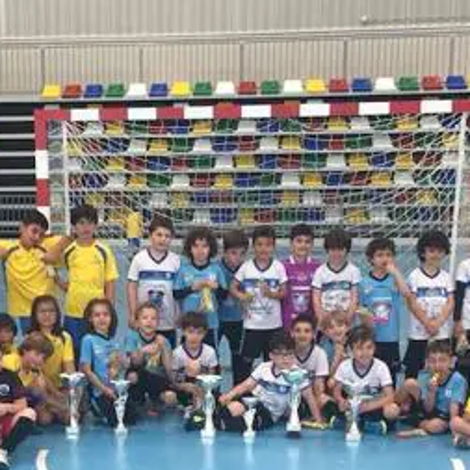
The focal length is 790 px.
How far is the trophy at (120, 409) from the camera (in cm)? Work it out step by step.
Edge pixels: (121, 378), (121, 433)
Physical size ≈ 37.3 cm
Apparent size = 433 - 378 = 55 px
Depth = focal length · physical size / apparent size = 790 · 37.3 / 55 = 535.8 cm
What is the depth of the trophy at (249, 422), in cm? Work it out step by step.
Edge pixels: (250, 396), (250, 441)
Physical size ≈ 29.4 cm
Apparent size = 441 - 396 = 45 px
Depth = focal length · physical size / apparent size = 790 · 29.4 / 45 = 516.1 cm
